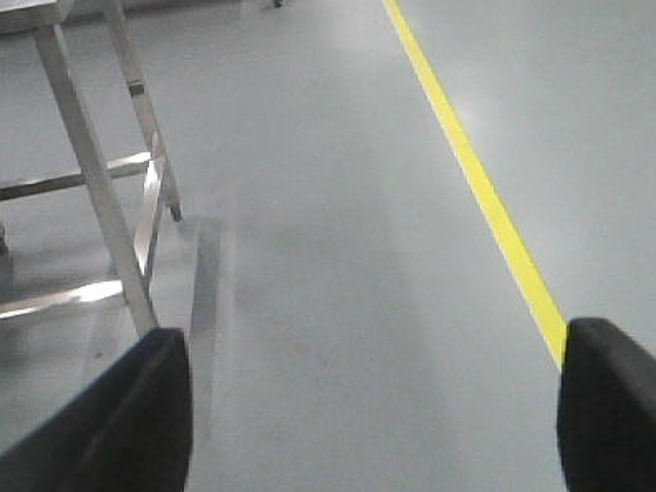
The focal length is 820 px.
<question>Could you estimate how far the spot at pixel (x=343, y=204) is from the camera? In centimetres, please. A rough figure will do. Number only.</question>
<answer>214</answer>
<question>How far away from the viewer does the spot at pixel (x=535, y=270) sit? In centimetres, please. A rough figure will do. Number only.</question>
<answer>178</answer>
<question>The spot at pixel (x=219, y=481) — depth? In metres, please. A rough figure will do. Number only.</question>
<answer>1.47</answer>
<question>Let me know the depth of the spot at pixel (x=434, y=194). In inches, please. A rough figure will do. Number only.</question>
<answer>83</answer>
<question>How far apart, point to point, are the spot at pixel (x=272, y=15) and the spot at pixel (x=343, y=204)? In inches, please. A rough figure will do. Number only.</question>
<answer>67</answer>
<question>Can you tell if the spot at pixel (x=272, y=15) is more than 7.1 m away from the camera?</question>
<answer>Nope.</answer>
